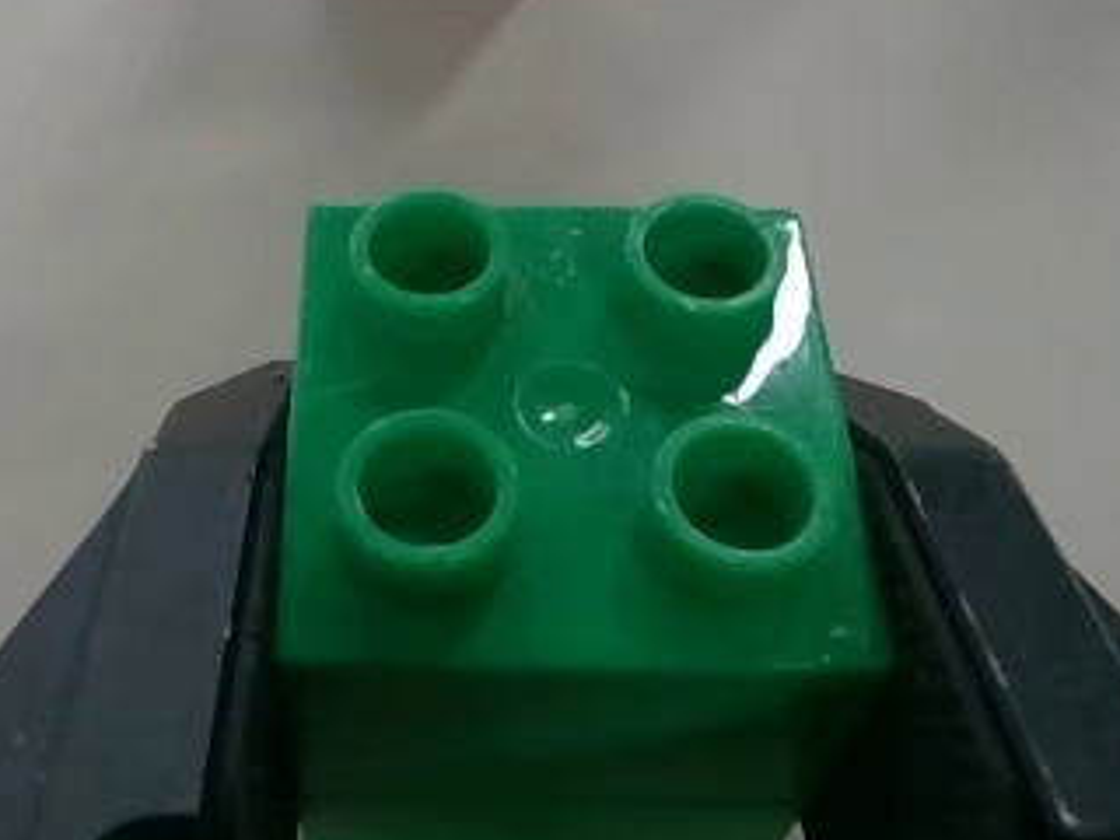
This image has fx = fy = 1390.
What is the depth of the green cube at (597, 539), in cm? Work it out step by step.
Physical size ≈ 3.0 cm
Edges: (285, 539), (862, 539)
Apparent size = 862 - 285 = 577 px
Depth = focal length · physical size / apparent size = 1390 · 3.0 / 577 = 7.2 cm
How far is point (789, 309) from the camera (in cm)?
8.0
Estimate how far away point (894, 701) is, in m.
0.070
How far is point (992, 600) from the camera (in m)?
0.067
